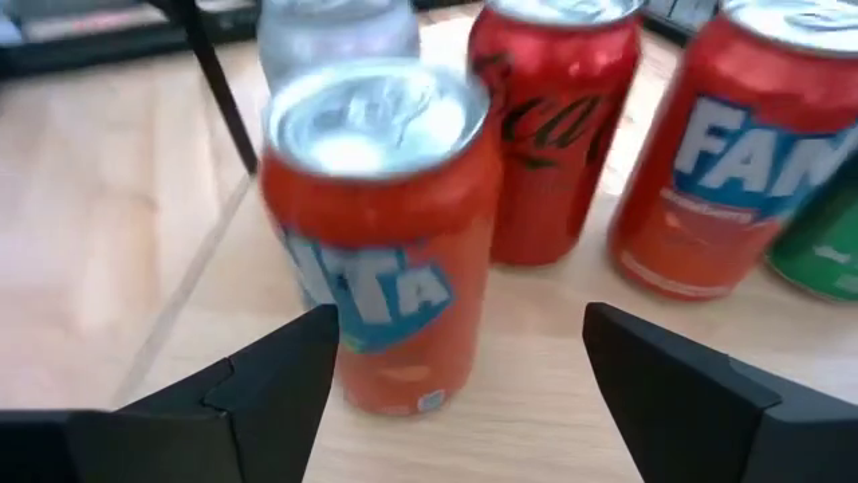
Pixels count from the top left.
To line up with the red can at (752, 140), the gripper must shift right.
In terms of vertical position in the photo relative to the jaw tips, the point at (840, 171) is further up.
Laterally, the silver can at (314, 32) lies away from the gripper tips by 50 millimeters left.
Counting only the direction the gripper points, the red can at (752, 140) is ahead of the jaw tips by 51 millimeters.
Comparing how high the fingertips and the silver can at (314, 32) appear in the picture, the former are lower.
